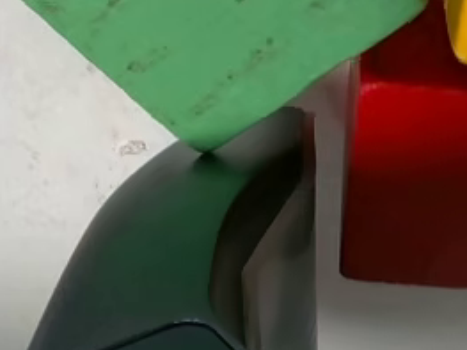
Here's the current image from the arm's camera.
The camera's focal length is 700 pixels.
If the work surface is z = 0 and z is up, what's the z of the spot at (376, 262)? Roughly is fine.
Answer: 42 mm
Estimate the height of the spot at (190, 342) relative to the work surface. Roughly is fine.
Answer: 74 mm
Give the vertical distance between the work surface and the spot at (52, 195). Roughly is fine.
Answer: 0 mm
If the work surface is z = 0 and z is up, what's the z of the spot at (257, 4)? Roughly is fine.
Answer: 37 mm
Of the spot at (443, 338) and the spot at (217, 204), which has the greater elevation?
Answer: the spot at (217, 204)
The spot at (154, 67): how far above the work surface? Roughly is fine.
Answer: 37 mm
